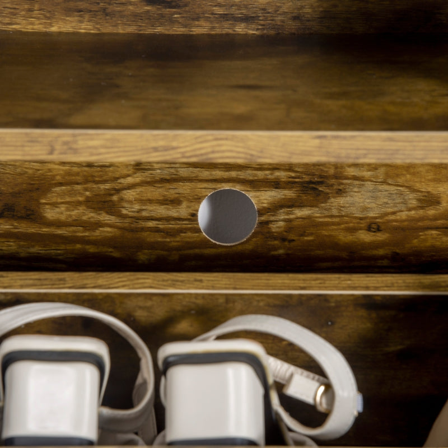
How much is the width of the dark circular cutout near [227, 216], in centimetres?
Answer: Approximately 3.5 cm
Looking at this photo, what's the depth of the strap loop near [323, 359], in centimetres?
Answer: Approximately 33.7 cm
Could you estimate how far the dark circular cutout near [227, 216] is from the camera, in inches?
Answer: Approximately 16.6 in
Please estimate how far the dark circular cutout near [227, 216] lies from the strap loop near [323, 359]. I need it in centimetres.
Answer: Approximately 12.0 cm
